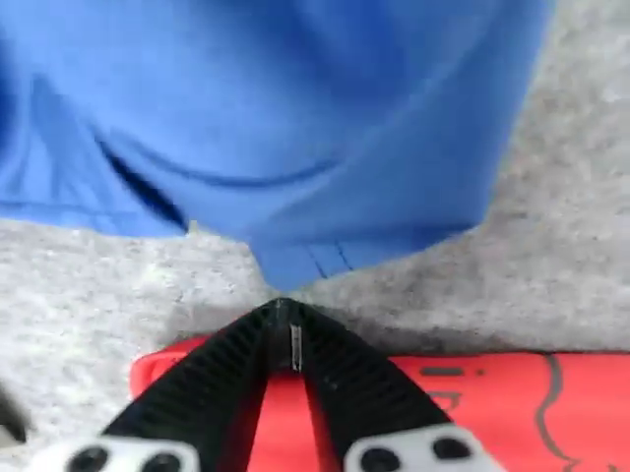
Need depth of the surface at (x=399, y=344) from the camera.
A. 12.0 centimetres
B. 18.4 centimetres
Answer: A. 12.0 centimetres
Please determine how far apart the surface at (x=355, y=419) and the surface at (x=399, y=344) are.
A. 4.0 centimetres
B. 15.4 centimetres
C. 7.8 centimetres
D. 30.3 centimetres
Answer: A. 4.0 centimetres
Estimate the distance between the camera and the surface at (x=355, y=419).
A. 8.4 centimetres
B. 18.3 centimetres
C. 39.8 centimetres
Answer: A. 8.4 centimetres
